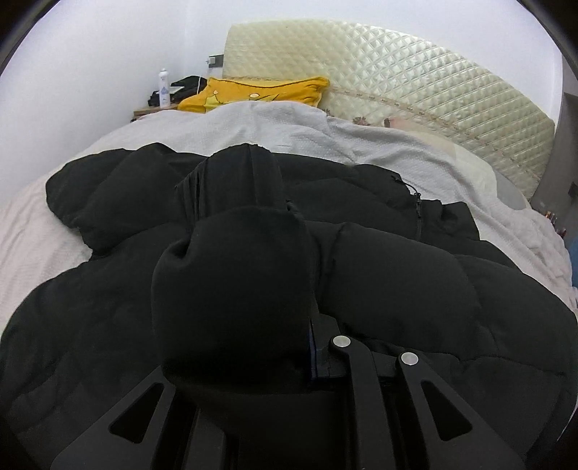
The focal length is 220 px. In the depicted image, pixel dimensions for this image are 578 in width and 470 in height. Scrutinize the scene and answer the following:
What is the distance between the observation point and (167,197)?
210mm

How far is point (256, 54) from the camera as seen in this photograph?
80.5cm

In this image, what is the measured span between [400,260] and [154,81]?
1.619 m

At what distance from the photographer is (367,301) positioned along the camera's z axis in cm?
10.1

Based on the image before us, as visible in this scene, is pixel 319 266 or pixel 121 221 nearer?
pixel 319 266

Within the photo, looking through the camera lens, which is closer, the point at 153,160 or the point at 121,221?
the point at 121,221

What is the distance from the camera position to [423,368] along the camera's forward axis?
0.062 metres

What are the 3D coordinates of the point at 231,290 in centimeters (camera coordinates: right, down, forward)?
(-1.6, 1.4, 6.1)

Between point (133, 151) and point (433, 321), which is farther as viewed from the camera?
point (133, 151)

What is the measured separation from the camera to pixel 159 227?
0.604 feet

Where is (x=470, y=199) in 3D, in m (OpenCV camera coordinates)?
(0.401, -0.092, 0.359)

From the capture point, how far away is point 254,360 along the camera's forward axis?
61mm

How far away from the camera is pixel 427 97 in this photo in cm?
63.9

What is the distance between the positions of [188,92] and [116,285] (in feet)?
4.249

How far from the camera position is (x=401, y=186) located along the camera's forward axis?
27.6cm

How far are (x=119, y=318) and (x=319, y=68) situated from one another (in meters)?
1.076

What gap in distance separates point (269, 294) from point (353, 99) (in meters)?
1.005
